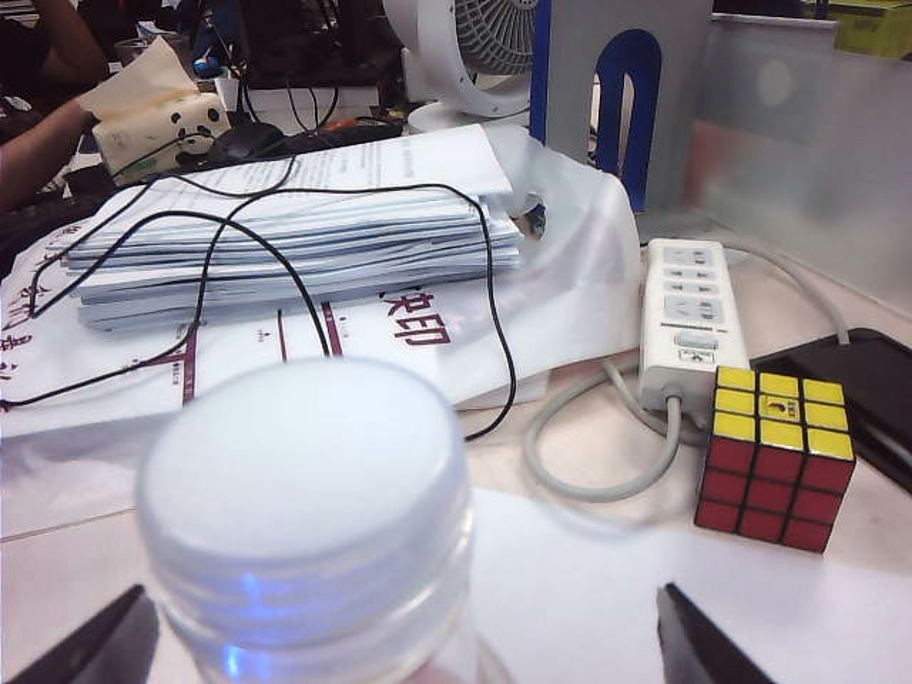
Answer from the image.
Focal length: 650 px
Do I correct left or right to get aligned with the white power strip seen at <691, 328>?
right
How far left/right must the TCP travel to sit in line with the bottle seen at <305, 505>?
8mm to the left
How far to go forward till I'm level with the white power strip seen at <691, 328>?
273mm
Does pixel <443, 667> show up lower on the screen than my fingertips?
yes
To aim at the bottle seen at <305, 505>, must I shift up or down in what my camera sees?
up
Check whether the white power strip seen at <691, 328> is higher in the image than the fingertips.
yes
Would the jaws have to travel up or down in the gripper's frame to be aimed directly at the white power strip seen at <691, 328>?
down
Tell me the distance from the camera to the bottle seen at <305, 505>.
71mm
